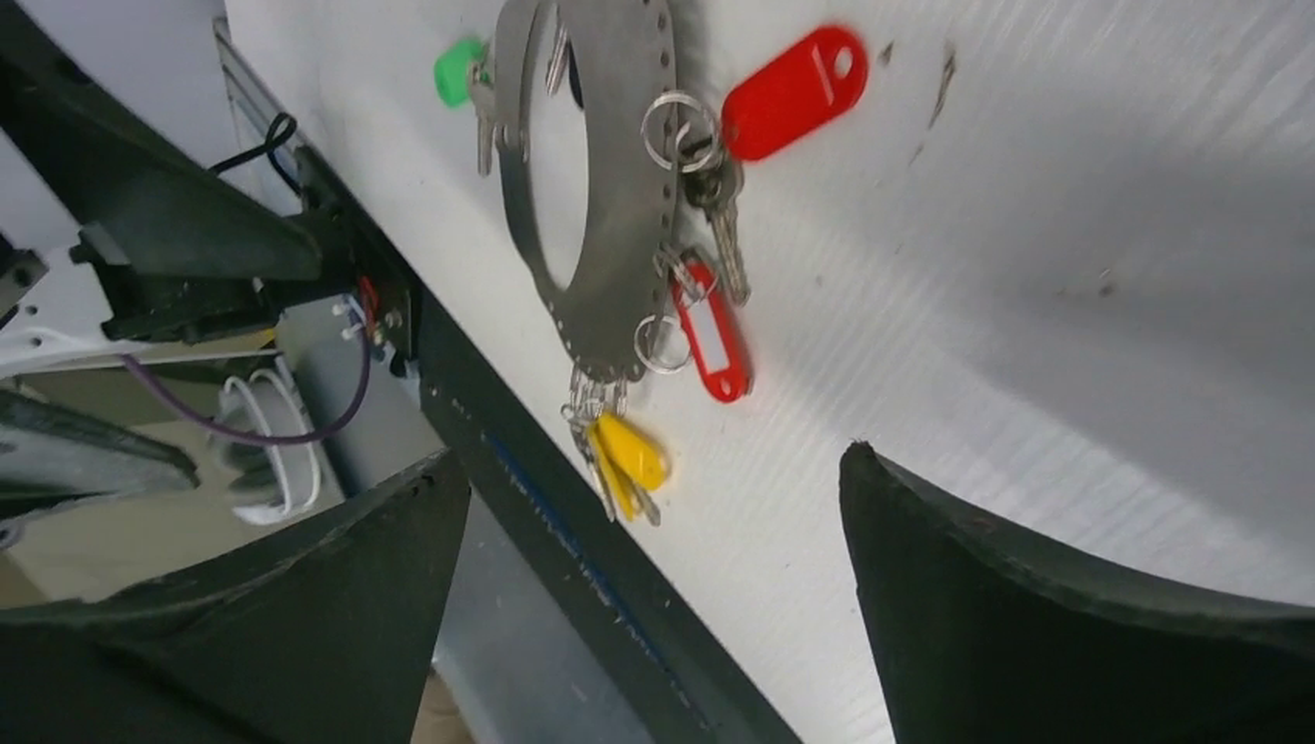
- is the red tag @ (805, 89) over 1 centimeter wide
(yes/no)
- Yes
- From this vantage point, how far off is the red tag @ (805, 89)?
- 17.0 centimeters, roughly.
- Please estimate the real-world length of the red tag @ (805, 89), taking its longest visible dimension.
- Around 4.5 centimeters, longest side.
